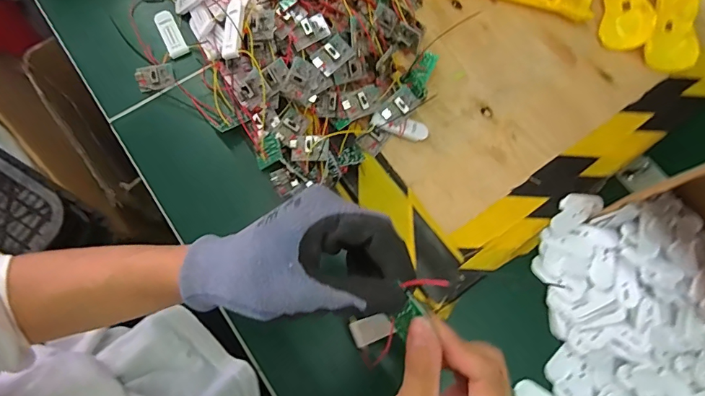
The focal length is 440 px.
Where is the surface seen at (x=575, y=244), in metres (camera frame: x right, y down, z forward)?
(0.211, 0.044, 0.424)

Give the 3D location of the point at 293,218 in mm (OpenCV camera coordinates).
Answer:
(-35, 11, 258)

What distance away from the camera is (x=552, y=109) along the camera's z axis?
18.05 inches

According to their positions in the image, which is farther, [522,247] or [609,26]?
[609,26]

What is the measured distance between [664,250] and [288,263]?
0.336 meters

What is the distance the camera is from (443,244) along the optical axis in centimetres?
41.9

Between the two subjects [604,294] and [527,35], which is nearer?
[604,294]

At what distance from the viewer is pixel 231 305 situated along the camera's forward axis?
27.2 centimetres

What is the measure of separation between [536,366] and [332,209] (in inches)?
10.79

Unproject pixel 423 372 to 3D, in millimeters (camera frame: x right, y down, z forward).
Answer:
(40, 98, 256)

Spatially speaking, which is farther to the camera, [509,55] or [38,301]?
[509,55]

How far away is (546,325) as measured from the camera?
1.364 ft

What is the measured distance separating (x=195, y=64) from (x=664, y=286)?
49.5 cm

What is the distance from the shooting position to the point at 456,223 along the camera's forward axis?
0.423 metres

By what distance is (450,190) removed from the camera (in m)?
0.432

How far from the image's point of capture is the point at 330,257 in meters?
0.314

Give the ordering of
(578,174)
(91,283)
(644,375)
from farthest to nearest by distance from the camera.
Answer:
(578,174) → (644,375) → (91,283)

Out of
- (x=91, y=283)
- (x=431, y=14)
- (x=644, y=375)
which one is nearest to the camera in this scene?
(x=91, y=283)

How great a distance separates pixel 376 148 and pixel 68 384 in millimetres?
372

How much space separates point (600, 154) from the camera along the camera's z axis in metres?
0.445

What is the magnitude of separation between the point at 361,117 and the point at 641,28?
1.032 feet

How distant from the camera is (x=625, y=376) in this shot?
1.293 ft

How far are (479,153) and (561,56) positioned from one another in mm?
152
